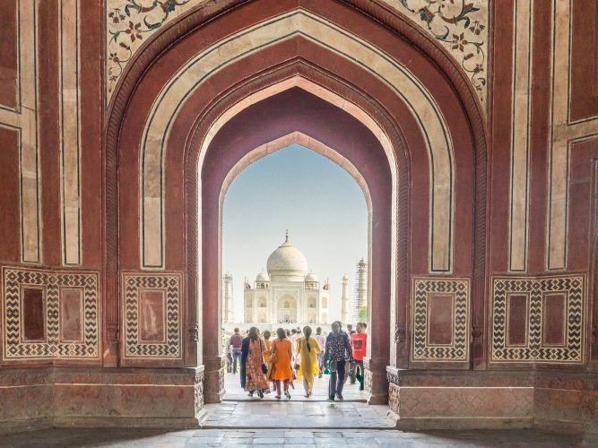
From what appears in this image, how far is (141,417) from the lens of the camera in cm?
576

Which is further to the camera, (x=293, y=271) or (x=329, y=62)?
(x=293, y=271)

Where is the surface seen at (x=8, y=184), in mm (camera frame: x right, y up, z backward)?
(-3238, 445, -5519)

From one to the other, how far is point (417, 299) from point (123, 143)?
4010 mm

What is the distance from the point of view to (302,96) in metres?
7.47

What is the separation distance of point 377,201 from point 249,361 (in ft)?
10.3

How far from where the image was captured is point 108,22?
19.3 feet

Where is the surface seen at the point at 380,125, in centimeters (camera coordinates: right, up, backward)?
(104, 125, -628)

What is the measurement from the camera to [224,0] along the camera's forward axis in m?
5.94

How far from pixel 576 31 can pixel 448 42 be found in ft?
4.71

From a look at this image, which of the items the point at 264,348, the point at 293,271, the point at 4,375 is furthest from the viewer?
the point at 293,271

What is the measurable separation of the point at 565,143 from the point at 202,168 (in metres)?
4.76

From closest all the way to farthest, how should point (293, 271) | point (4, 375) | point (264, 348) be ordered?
point (4, 375) < point (264, 348) < point (293, 271)

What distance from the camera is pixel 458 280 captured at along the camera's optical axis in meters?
5.95

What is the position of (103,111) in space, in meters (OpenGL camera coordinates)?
(-2.33, 1.34, -5.90)

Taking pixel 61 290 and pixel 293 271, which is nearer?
pixel 61 290

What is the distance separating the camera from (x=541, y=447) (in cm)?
512

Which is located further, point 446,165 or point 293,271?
point 293,271

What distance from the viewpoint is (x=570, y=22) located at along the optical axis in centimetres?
577

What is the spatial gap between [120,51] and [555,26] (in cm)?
516

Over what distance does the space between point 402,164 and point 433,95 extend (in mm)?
922

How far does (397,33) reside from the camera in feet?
19.9

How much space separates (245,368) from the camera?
304 inches
